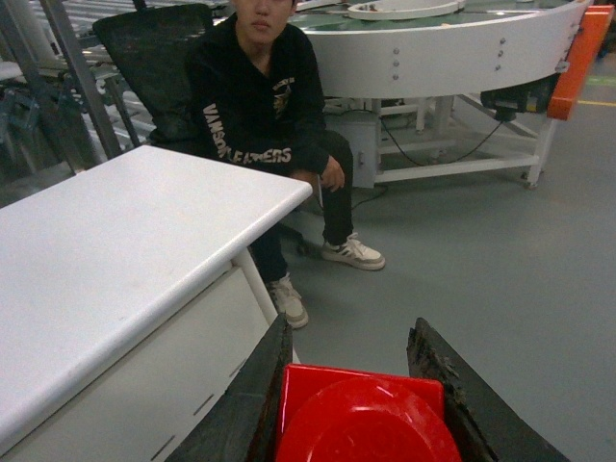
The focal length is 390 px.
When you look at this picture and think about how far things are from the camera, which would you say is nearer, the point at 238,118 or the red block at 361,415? the red block at 361,415
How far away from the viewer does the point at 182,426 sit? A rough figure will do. approx. 664 millimeters
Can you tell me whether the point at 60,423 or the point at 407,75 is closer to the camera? the point at 60,423
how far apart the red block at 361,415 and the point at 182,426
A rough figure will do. approx. 705 millimeters
